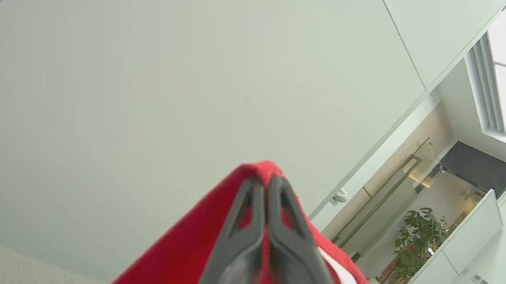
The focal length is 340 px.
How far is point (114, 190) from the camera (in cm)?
76.0
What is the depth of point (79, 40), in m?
0.61
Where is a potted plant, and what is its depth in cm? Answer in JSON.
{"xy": [422, 225], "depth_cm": 385.6}
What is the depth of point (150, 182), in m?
0.79
